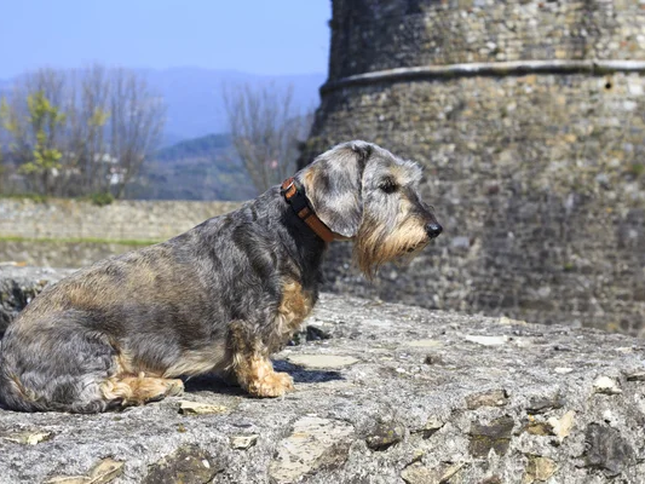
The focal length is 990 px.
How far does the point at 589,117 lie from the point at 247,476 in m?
11.1

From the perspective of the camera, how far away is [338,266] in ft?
49.1

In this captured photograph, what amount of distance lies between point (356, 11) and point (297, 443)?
12.4 meters

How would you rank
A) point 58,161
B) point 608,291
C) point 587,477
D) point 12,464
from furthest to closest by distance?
point 58,161
point 608,291
point 587,477
point 12,464

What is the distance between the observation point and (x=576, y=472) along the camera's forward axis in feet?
13.3

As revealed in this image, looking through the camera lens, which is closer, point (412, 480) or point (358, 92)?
point (412, 480)

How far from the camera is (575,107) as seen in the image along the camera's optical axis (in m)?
13.4

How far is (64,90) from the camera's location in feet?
185

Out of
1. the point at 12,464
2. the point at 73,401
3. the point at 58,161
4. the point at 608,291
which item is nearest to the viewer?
the point at 12,464

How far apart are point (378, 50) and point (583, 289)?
467 cm

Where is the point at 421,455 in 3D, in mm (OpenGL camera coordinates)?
(363, -781, -3618)

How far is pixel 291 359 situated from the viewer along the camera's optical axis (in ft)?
14.8

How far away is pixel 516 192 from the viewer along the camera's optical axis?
13.6m

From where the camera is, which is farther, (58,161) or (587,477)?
(58,161)

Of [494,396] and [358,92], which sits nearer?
[494,396]

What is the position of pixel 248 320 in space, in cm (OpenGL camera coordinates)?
(-27, -29, -363)

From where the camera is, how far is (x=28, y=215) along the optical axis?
29229mm

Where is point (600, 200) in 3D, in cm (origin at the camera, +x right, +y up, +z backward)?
(374, 56, -1326)

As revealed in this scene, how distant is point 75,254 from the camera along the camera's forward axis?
86.5 feet

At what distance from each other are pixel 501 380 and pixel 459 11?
1029 cm

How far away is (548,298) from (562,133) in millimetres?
2237

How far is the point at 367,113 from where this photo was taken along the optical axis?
15.0m

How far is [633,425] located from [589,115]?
32.0ft
